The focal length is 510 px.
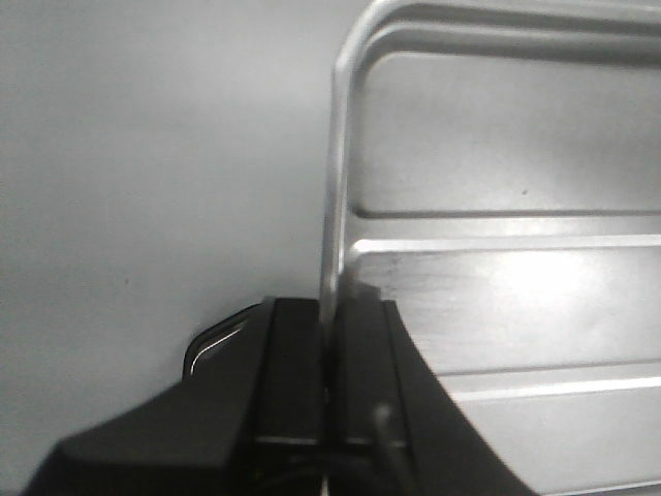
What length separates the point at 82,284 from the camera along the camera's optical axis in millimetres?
981

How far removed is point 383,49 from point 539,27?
4.2 cm

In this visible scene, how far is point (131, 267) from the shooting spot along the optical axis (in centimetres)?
98.6

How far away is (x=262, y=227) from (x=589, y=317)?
878mm

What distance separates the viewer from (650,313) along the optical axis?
0.561 ft

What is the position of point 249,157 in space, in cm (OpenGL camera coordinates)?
(-13.4, 13.1, -98.5)

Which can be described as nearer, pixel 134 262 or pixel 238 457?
pixel 238 457

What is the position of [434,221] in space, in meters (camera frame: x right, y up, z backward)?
(0.034, 0.001, -0.151)

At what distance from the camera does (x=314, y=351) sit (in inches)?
3.86

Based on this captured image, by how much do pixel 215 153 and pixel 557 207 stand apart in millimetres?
869

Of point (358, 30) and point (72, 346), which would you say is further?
point (72, 346)

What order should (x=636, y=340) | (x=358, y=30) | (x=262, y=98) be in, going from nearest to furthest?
(x=358, y=30) < (x=636, y=340) < (x=262, y=98)

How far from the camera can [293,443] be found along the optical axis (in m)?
0.08

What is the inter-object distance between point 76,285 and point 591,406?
0.98 metres

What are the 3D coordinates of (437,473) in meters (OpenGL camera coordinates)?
(0.015, -0.030, -0.063)

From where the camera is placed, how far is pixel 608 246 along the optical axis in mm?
160

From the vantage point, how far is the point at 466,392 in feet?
0.55

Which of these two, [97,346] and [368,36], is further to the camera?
[97,346]

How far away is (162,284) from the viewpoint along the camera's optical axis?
1001 millimetres

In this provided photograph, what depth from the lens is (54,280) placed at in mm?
981

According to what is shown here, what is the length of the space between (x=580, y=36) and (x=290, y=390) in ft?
0.40

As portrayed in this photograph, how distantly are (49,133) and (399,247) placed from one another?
95.8 centimetres

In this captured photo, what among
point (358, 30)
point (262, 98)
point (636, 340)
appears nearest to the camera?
point (358, 30)
